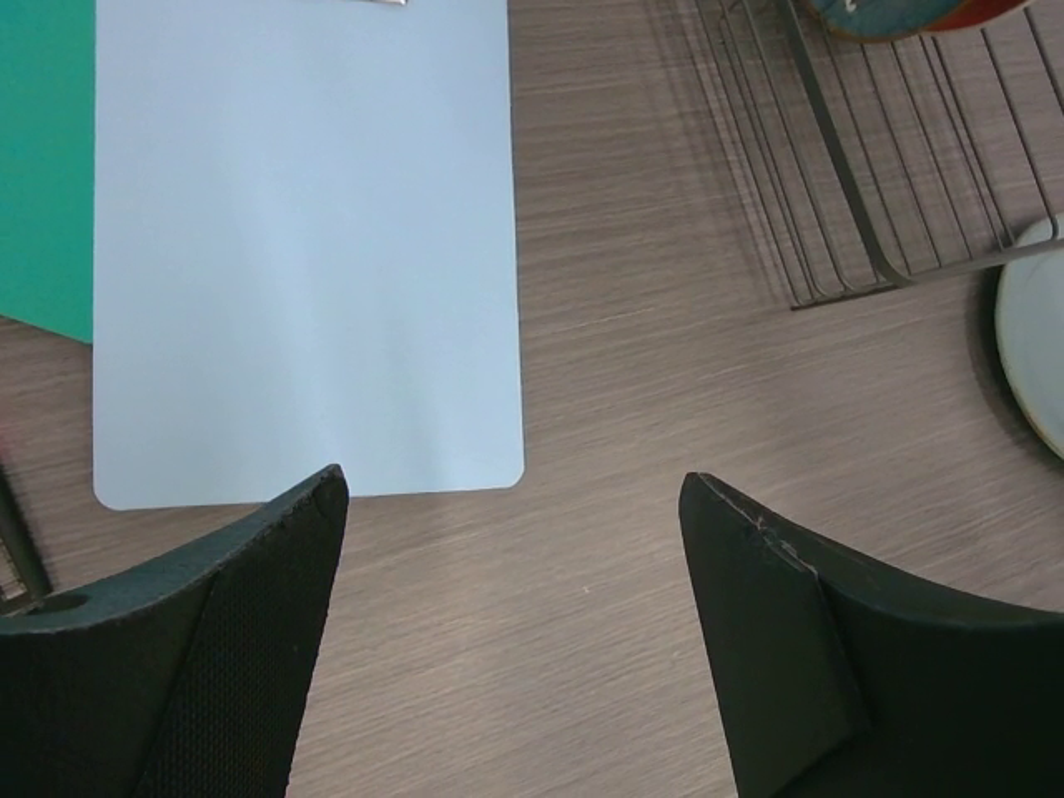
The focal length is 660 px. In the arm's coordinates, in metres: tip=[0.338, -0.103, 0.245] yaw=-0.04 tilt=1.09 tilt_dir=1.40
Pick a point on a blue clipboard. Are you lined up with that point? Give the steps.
Blue clipboard: at (301, 250)
Spot straight below the gripper: (422, 514)
Offset right in the picture ≈ -0.072 m
Offset up in the picture ≈ 0.140 m
Picture right, in the arm's axes = (cos(yaw), sin(yaw)) = (cos(-0.04), sin(-0.04)) = (0.999, -0.040)
Picture up, in the arm's axes = (-sin(yaw), cos(yaw)) = (0.040, 0.999)
Move = offset right · picture right + offset up · picture up = -0.072 · (0.999, -0.040) + 0.140 · (0.040, 0.999) = (-0.066, 0.143) m
New position = tip + move = (0.338, -0.103) + (-0.066, 0.143) = (0.272, 0.040) m
Distance to move = √((-0.066)² + 0.143²) = 0.157 m
Lined up (within 0.02 m)? 0.157 ≥ 0.02, so no
